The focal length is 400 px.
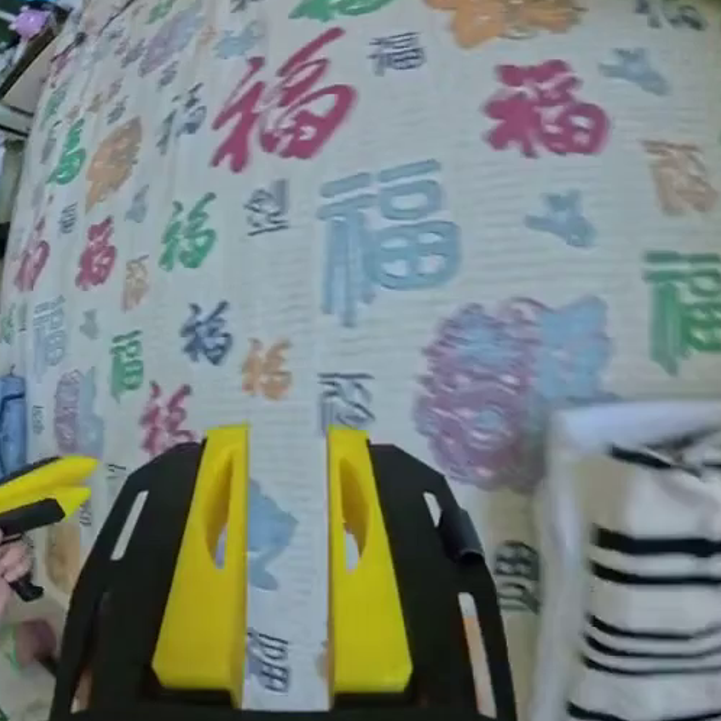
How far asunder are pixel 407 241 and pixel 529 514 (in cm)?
27.5

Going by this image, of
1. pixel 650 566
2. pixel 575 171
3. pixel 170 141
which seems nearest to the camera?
pixel 650 566

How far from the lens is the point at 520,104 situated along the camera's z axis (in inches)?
14.32

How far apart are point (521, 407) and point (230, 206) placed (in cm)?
40.6

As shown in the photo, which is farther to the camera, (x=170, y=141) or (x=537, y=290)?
(x=170, y=141)

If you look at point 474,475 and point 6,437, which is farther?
point 6,437

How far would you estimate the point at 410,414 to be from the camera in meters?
0.38

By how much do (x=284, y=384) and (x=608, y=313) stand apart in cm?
31.8

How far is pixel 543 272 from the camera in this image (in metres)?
0.34

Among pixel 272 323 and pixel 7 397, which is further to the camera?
pixel 7 397

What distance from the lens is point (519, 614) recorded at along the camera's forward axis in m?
0.32

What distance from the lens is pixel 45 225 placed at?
2.397 ft

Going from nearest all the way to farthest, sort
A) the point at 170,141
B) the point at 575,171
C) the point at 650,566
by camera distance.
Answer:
the point at 650,566 → the point at 575,171 → the point at 170,141

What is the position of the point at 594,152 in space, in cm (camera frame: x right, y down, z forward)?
(22.0, -20.0, 33.4)

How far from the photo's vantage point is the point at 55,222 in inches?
27.92

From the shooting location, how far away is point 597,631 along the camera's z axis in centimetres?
22.4

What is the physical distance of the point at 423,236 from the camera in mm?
391

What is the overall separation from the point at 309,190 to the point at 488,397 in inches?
11.51

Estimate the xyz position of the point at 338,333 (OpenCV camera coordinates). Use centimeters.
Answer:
(-2.2, -2.7, 41.3)

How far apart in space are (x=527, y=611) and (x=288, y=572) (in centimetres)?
25.3

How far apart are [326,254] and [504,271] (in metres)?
0.18

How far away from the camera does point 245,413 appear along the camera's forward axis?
444 mm

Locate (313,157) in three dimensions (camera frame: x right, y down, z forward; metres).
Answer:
(-0.047, -0.237, 0.451)
